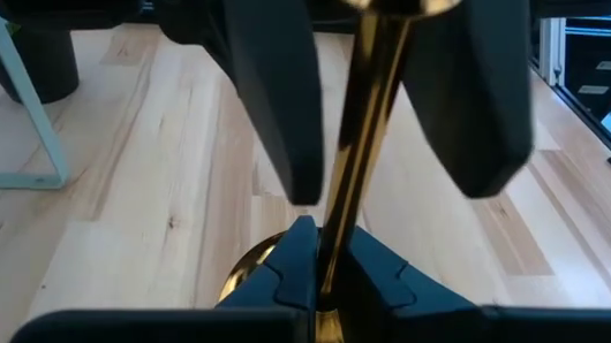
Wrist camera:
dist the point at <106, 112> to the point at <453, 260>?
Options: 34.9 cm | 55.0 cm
34.9 cm
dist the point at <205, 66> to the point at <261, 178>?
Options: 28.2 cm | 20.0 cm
20.0 cm
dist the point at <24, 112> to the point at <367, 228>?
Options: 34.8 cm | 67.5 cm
34.8 cm
